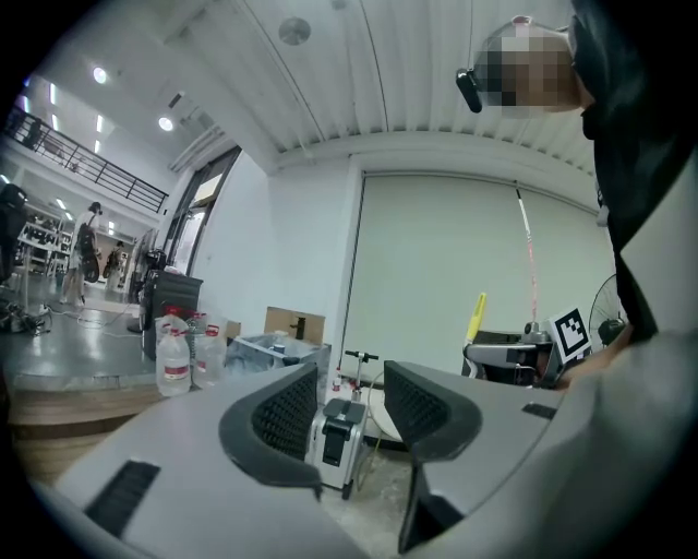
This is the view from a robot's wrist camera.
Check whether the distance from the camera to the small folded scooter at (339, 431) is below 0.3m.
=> no
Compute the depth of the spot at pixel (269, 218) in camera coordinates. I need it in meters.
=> around 1.73m
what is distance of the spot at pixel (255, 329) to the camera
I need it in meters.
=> around 1.48m
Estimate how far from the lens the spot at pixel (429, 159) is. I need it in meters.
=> around 1.41m
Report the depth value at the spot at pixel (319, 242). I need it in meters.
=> around 1.48m
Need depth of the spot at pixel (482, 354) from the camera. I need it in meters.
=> around 0.18m
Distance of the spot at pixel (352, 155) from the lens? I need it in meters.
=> around 1.58m
